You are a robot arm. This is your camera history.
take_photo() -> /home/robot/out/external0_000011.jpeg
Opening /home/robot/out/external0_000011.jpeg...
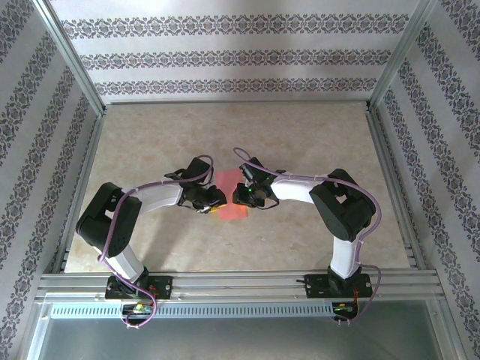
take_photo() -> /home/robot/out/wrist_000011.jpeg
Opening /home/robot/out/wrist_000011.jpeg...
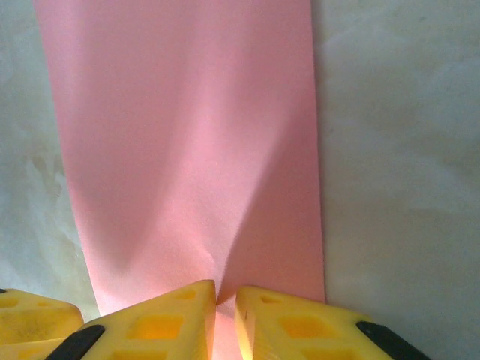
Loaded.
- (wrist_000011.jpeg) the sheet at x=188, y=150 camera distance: 3.4 in
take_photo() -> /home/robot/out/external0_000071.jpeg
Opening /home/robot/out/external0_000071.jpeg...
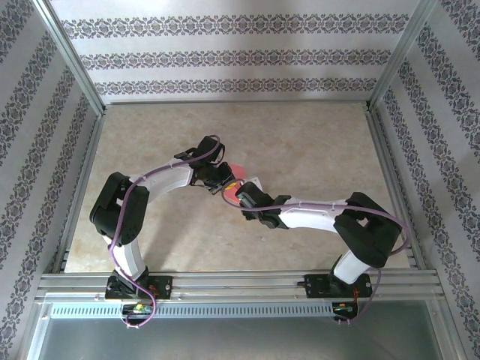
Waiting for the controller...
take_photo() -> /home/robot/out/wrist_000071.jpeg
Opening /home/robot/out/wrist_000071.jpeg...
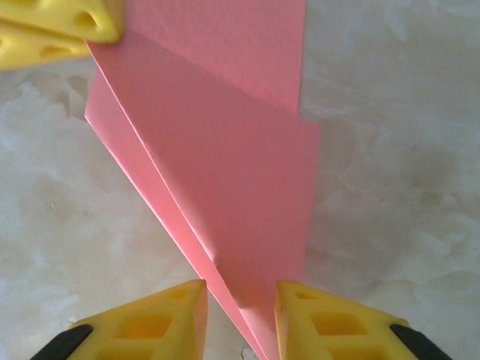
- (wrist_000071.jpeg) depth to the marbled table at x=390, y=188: 5.1 in
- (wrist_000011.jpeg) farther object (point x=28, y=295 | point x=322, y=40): point x=28, y=295
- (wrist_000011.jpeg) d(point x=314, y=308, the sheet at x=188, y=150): 2.1 in
